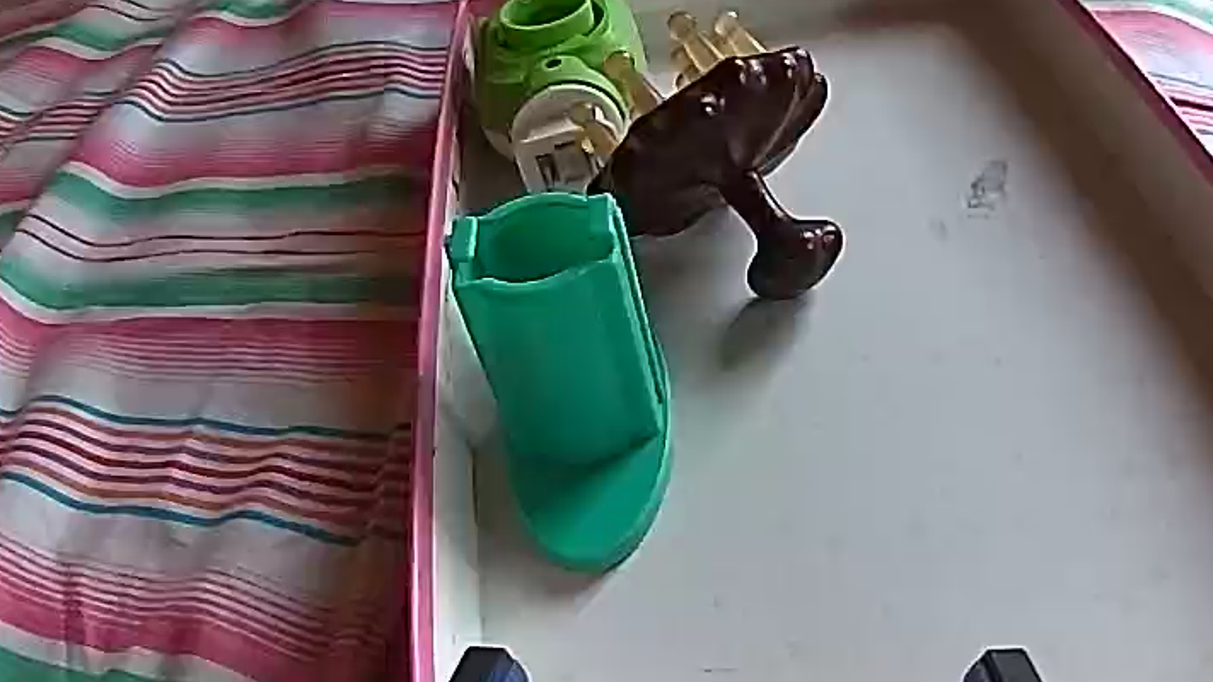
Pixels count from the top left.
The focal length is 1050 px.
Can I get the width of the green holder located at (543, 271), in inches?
1.4 inches
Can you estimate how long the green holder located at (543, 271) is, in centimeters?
7.4 centimeters
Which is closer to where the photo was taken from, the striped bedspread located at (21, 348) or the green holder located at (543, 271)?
the green holder
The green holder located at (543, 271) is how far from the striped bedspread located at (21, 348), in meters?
0.213 meters
